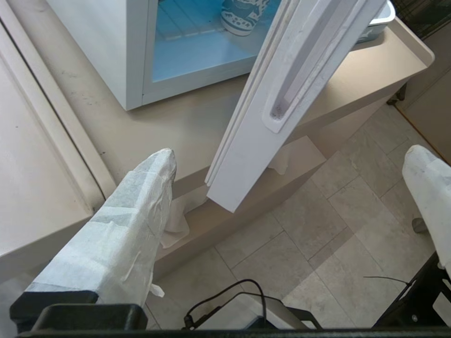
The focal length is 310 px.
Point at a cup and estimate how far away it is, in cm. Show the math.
Pixel: (245, 19)
Endpoints: (221, 18), (259, 18)
Span in pixels = 259 - 221 = 38 px
Physical span ~ 5.8 cm
Distance = focal length * physical span / span in pixels = 310 * 5.8 / 38 = 47.3 cm
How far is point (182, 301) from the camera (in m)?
1.19
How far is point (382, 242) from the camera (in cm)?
172.3
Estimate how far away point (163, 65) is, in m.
0.40
